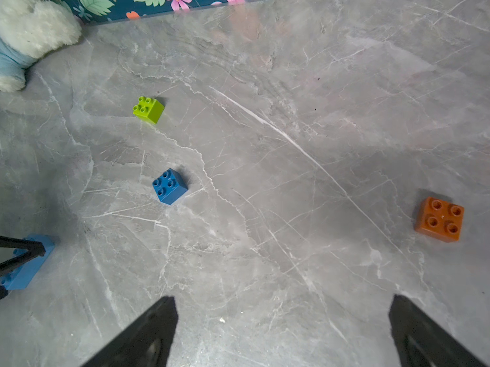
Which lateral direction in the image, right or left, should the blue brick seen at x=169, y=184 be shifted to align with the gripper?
right
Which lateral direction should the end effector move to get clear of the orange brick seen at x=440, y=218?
left
